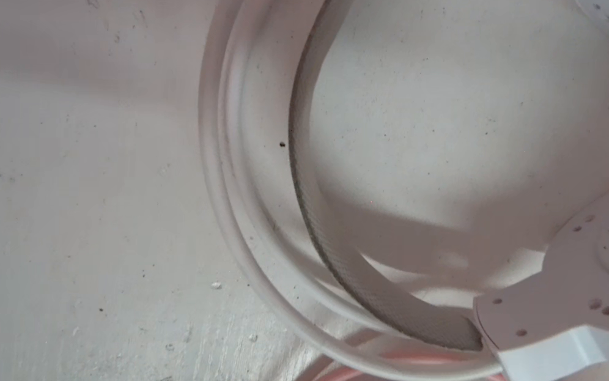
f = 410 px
### Distance from the surface at [413, 247] to the surface at [493, 42]?
[A] 3.8 inches
[B] 1.8 inches
A

### What distance separates the surface at [107, 257] from the surface at [574, 145]?
[A] 8.6 inches
[B] 15.3 inches
[C] 27.2 inches
[D] 48.2 inches
A

### What's the camera depth reading for the surface at [413, 247]?
[A] 7.5 inches
[B] 3.8 inches
A

